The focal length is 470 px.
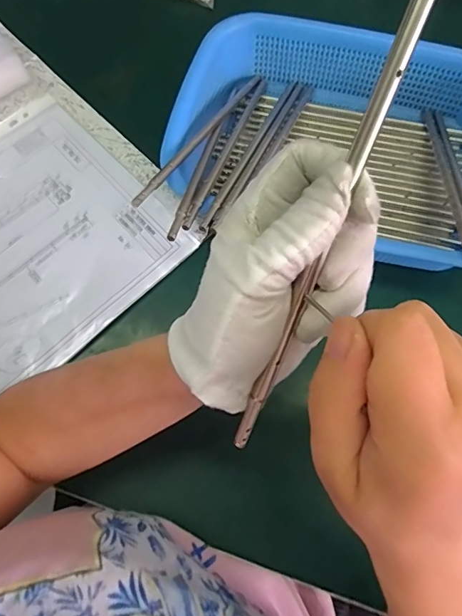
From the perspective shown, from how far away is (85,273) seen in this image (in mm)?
410

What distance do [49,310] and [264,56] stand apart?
30.5 cm

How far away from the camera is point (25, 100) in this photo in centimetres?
46.0

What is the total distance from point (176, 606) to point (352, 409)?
16.0 cm

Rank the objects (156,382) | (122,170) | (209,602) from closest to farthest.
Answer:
(156,382), (209,602), (122,170)

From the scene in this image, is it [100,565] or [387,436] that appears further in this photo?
[100,565]

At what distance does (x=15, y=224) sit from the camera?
42.3 cm

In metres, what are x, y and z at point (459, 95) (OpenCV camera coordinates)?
(0.215, -0.200, 0.408)

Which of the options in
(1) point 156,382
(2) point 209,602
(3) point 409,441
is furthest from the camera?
(2) point 209,602

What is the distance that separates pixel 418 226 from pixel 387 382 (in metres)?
0.30

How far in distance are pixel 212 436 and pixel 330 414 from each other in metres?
0.21

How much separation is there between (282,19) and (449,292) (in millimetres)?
290

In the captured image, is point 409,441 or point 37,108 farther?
point 37,108

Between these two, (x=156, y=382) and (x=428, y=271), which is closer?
(x=156, y=382)

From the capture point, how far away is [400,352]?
14.2 cm

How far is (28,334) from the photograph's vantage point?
0.40 m

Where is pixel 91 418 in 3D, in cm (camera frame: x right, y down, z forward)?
(-7.5, 5.7, 26.7)

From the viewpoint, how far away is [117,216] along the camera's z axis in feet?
1.38

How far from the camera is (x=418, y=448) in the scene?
143 mm

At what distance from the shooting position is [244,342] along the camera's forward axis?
0.19 m

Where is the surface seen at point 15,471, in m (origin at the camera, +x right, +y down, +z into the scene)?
(-0.124, 0.092, 0.293)

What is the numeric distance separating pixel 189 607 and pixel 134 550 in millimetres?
40

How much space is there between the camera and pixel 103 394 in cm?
25.8
